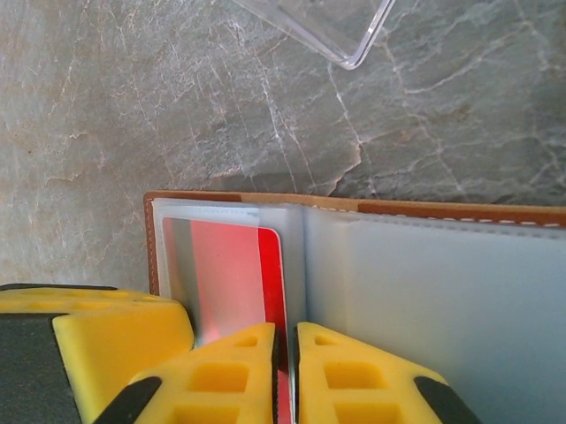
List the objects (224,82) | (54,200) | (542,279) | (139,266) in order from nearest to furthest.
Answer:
(542,279)
(224,82)
(139,266)
(54,200)

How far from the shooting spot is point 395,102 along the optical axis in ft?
0.24

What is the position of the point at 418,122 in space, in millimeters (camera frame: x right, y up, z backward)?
(28, 18, -72)

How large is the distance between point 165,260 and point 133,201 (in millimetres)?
39

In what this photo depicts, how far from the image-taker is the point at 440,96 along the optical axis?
6.8 cm

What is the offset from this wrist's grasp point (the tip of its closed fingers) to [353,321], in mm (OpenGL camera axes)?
(16, 8, 9)

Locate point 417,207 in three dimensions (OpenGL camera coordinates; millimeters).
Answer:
(27, 0, -72)

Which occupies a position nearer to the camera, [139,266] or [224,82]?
[224,82]

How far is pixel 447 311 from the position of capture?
69mm

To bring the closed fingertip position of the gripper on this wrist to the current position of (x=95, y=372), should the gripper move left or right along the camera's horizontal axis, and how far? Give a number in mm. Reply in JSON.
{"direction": "left", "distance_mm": 48}

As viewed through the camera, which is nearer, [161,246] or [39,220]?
[161,246]

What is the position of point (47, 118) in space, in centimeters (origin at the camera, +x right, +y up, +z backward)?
(-14.8, 5.6, -21.1)

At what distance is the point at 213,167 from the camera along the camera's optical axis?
117mm

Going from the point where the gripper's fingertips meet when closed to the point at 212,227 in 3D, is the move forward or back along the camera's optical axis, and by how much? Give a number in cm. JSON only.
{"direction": "forward", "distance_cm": 1.8}

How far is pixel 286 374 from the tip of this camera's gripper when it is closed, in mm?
10

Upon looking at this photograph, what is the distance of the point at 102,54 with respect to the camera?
0.15 m

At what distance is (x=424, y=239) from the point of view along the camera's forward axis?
71mm

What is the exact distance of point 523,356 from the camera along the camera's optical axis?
2.43 inches

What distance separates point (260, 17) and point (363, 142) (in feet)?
0.15

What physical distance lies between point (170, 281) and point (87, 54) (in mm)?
116

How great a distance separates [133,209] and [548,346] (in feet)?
0.51

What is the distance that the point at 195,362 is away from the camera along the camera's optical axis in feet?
0.23

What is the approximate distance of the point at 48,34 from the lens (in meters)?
0.19

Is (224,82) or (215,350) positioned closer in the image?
(215,350)

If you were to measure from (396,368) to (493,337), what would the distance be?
0.062ft

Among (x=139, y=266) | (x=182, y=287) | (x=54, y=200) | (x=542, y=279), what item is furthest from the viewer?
(x=54, y=200)

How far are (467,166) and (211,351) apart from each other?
6.5cm
